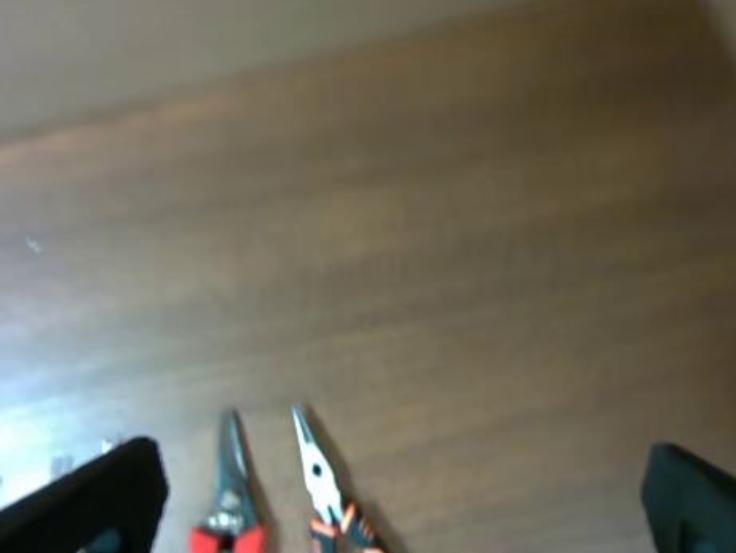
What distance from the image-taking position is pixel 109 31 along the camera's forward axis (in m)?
0.393

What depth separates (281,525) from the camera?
0.358 metres

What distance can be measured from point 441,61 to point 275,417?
1.063 feet

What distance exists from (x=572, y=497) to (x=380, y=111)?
331mm

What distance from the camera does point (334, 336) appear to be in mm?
390

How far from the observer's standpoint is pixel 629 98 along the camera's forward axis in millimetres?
417

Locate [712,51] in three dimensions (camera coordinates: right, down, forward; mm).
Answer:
(296, -193, 420)

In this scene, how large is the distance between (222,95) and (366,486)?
0.344m

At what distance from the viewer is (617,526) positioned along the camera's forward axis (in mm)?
332

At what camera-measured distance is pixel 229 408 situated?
38.4 cm

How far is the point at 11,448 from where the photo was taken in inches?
15.52

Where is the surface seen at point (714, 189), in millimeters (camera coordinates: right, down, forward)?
(273, -69, 387)

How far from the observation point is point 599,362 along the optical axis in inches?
14.25

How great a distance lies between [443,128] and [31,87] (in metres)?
0.330

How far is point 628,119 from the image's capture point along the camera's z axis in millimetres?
412

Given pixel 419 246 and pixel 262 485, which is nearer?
pixel 262 485

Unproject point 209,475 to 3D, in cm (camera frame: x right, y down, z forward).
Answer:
(-11.0, 14.0, 37.3)

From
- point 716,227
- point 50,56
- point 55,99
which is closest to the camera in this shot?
point 716,227

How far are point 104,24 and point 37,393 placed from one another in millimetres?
277

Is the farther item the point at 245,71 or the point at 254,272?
the point at 245,71

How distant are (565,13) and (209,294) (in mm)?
389

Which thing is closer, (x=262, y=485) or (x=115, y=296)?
(x=262, y=485)

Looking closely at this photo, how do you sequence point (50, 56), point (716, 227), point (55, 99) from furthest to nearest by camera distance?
point (55, 99) → point (50, 56) → point (716, 227)
